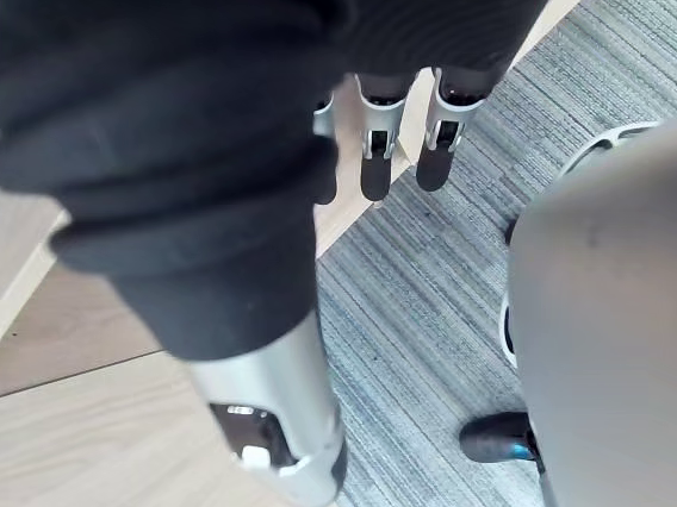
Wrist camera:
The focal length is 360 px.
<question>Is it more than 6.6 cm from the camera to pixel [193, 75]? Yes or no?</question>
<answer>No</answer>
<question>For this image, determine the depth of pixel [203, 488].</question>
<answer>The camera is 40.4 cm from pixel [203, 488].</answer>
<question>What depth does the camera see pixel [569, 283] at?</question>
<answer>Estimated at 9.1 cm.</answer>
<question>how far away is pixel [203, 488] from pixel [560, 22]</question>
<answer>I get 80.7 cm.</answer>
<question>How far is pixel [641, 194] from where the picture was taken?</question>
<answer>The camera is 7.8 cm from pixel [641, 194].</answer>
